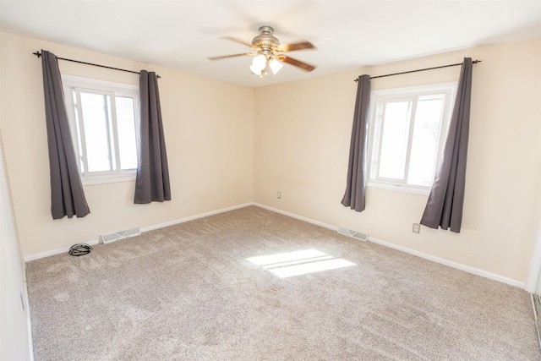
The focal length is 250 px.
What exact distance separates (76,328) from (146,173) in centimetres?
207

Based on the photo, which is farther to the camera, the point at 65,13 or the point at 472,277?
the point at 472,277

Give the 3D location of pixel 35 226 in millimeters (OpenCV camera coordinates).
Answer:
(-2715, 536, 2844)

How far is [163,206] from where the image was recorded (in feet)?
12.9

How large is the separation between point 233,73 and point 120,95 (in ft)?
5.31

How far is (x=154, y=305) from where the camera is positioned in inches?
84.7

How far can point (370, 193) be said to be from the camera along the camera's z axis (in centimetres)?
354

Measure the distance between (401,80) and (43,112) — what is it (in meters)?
4.25

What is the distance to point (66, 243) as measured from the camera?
3062 millimetres

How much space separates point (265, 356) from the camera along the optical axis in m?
1.67

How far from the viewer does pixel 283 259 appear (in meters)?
3.01

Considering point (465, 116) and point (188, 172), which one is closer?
point (465, 116)

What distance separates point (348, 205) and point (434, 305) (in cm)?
165

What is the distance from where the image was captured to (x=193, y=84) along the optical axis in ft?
13.2

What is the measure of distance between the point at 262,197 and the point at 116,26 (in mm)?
3608

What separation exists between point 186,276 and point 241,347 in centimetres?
111

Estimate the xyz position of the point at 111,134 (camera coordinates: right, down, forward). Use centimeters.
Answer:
(-217, -62, 336)

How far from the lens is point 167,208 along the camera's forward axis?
4.00 metres

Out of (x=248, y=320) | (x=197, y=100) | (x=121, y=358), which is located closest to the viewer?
(x=121, y=358)

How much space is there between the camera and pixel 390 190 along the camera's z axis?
335 cm

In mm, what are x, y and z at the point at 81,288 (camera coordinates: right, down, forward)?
(-1791, 1026, 2338)

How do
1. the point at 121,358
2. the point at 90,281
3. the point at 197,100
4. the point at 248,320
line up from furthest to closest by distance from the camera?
the point at 197,100 → the point at 90,281 → the point at 248,320 → the point at 121,358

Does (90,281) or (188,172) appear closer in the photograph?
(90,281)
